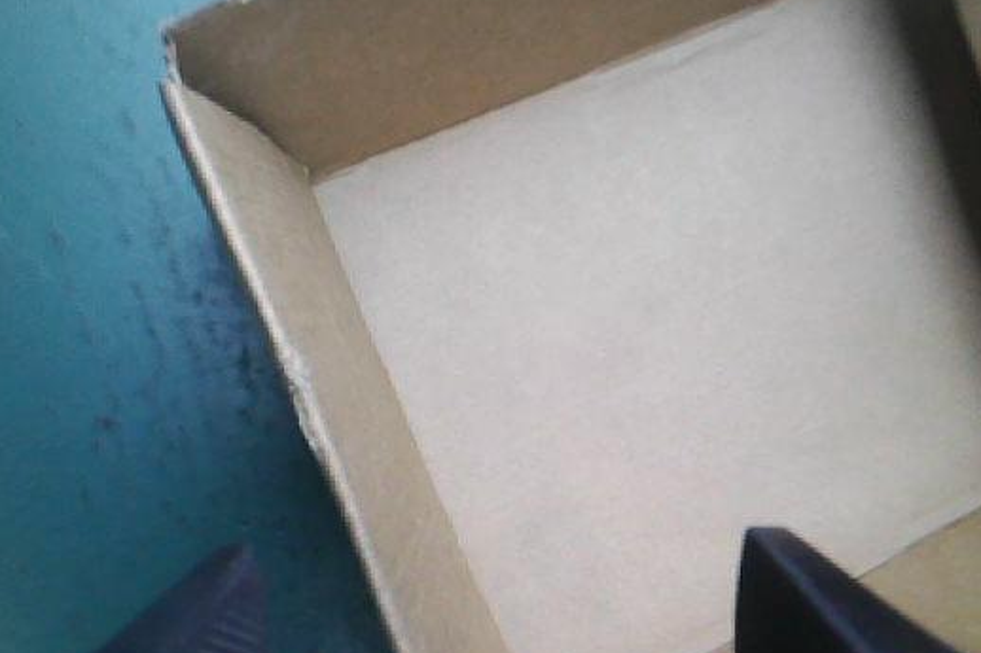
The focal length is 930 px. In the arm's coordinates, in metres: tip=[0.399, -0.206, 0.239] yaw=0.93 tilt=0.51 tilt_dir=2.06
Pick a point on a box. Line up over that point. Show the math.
Box: pixel (633, 256)
Going straight down, the gripper lands at: (372, 518)
Error right in the image ≈ 0.083 m
Error up in the image ≈ 0.079 m
Image right, in the arm's axes = (cos(yaw), sin(yaw)) = (cos(0.93), sin(0.93)) = (0.598, 0.802)
Image up, in the arm's axes = (-sin(yaw), cos(yaw)) = (-0.802, 0.598)
Move = error right × image right + error up × image up = 0.083 × (0.598, 0.802) + 0.079 × (-0.802, 0.598) = (-0.014, 0.114) m
Target = tip + move = (0.399, -0.206) + (-0.014, 0.114) = (0.385, -0.092) m
Distance to move = √((-0.014)² + 0.114²) = 0.115 m
Already lined up (within 0.02 m)? 0.115 ≥ 0.02, so no
